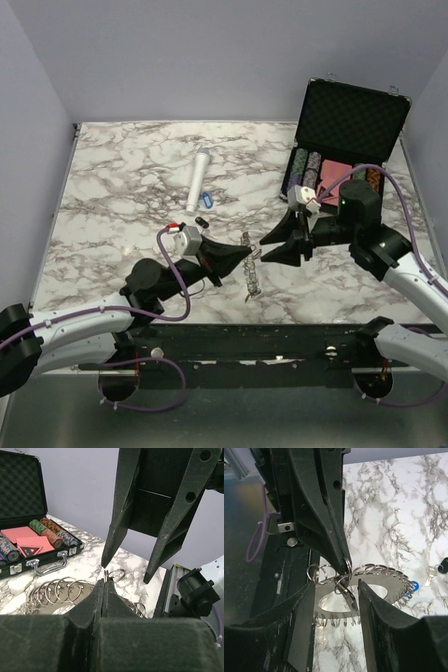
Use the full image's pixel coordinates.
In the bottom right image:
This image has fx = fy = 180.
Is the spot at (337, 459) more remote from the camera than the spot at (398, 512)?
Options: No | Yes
No
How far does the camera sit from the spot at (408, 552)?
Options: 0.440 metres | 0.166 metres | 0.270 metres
0.440 metres
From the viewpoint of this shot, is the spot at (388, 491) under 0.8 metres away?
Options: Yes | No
Yes
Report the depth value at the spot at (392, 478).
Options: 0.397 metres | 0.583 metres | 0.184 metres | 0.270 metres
0.583 metres
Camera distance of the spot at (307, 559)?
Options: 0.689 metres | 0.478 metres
0.478 metres
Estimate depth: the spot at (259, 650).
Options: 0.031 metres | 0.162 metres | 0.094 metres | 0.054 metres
0.054 metres
